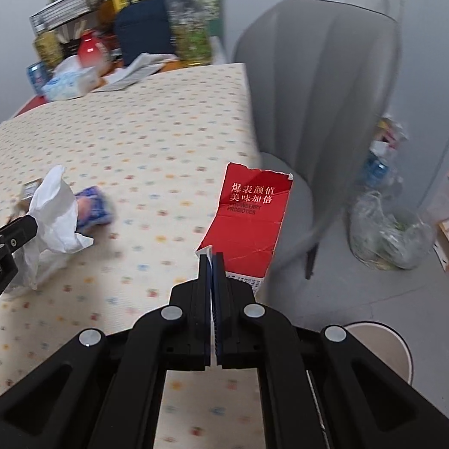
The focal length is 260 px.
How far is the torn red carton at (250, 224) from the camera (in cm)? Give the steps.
Real size ≈ 4.4 cm
Edge pixels: (216, 212), (278, 235)
Size in the image = sqrt((278 - 216)^2 + (235 - 212)^2) = 66 px
Depth = focal length * real size / size in the image = 260 * 4.4 / 66 = 17.3 cm
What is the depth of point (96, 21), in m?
0.76
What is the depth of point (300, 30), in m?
0.54
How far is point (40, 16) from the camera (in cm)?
66.2
